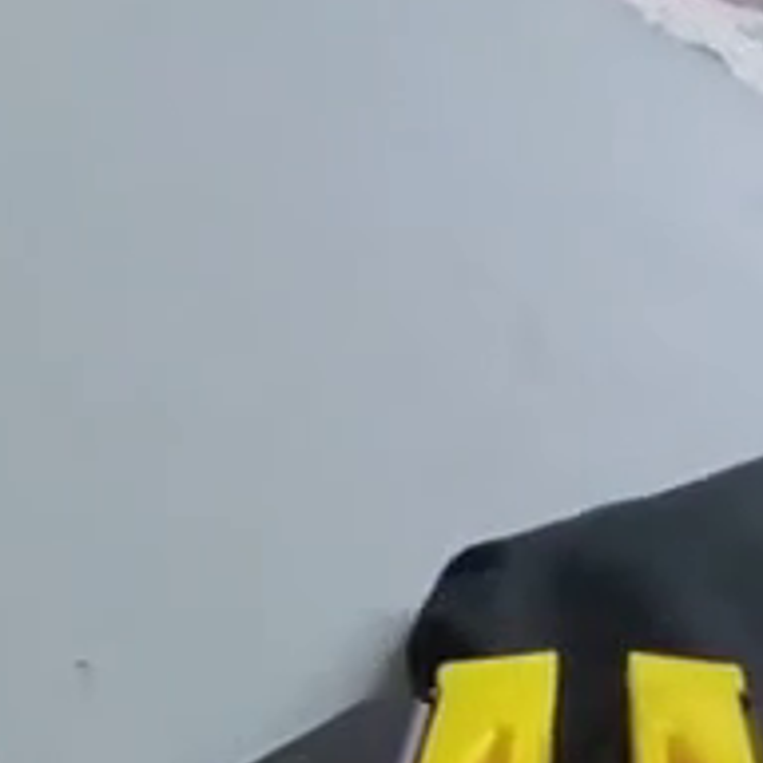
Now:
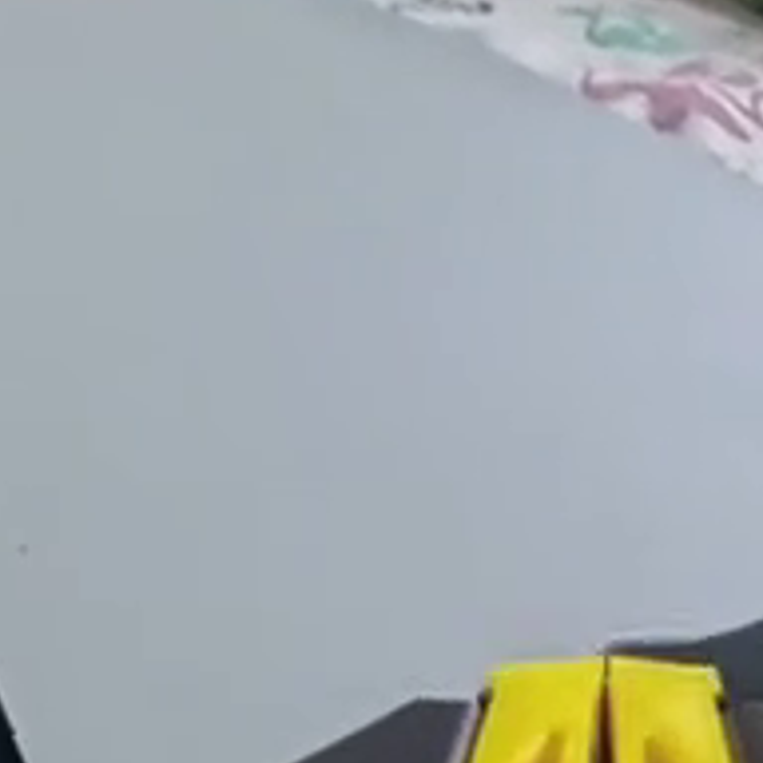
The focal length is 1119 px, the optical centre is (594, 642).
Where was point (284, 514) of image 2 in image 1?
[180, 326]
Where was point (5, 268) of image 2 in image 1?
out of view
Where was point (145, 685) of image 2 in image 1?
[28, 499]
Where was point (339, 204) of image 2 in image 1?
[242, 20]
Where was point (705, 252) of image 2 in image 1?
[620, 99]
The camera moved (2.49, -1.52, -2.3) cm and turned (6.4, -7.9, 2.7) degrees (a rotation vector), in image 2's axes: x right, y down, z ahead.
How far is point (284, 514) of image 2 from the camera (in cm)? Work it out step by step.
Match in image 1: (180, 326)
Lens distortion: too large to triangulate
Estimated depth ≈ 46.9 cm
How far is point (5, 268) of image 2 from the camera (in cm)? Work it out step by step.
Match in image 1: out of view, so can't triangulate
Estimated depth ≈ 59.3 cm
